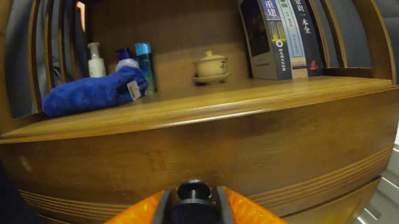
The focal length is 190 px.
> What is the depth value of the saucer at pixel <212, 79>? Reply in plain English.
Its depth is about 47.8 centimeters.
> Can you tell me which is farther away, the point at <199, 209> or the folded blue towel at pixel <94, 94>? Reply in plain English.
The folded blue towel at pixel <94, 94>.
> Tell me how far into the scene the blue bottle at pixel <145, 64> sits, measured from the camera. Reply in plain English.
48.4 centimeters or so.
